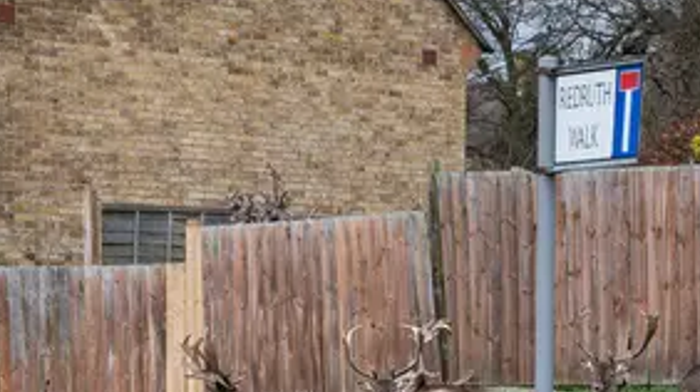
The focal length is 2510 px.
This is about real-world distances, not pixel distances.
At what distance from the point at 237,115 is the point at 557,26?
10939mm

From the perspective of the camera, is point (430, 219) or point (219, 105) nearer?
point (430, 219)

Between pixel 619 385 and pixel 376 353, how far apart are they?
14.4ft

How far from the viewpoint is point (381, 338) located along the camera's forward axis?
2403cm

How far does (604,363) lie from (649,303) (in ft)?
10.5

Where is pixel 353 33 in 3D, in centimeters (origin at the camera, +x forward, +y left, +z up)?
(3205, -5, 207)

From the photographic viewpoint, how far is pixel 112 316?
2570 centimetres

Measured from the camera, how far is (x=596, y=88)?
989 centimetres

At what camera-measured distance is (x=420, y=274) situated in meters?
24.0

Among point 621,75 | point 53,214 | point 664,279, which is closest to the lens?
point 621,75

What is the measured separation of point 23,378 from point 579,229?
6.38 metres

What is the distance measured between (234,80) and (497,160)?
13.7m

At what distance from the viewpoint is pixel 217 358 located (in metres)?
24.3

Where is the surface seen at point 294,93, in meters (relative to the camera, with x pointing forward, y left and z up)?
(31.30, 0.70, 1.28)

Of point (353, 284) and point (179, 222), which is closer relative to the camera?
point (353, 284)

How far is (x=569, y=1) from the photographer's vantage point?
4010cm

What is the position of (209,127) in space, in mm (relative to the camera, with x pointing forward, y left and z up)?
(30442, 1701, 828)

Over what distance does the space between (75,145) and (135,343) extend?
14.2 feet

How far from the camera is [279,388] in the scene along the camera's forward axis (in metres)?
24.6

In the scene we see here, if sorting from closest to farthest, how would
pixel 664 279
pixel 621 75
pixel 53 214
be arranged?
pixel 621 75 → pixel 664 279 → pixel 53 214

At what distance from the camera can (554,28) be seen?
133 ft

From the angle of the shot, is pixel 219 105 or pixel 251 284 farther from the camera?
pixel 219 105

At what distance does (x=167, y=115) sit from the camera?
30.1 metres
